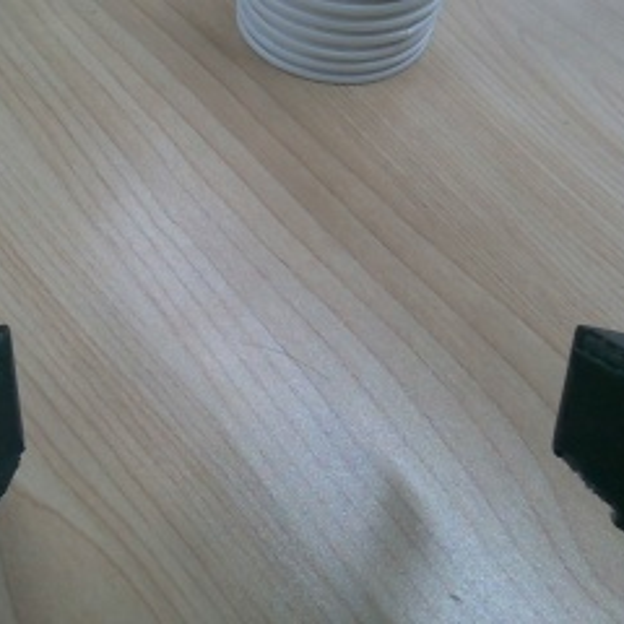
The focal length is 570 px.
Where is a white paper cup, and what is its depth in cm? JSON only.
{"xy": [341, 42], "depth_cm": 18.1}
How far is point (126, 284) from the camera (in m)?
0.16
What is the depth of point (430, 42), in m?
0.21
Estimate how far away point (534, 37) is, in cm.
21.2
